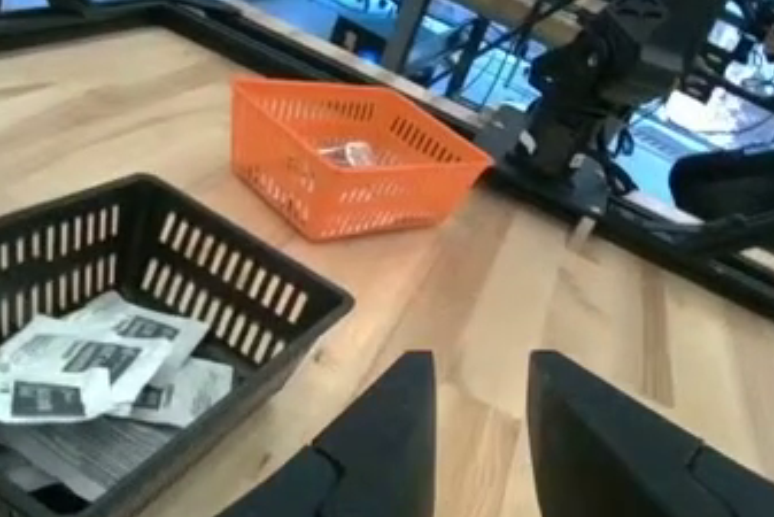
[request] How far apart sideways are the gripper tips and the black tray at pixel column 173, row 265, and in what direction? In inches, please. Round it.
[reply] Left by 5 inches
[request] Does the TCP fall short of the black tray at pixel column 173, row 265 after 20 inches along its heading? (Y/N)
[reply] N
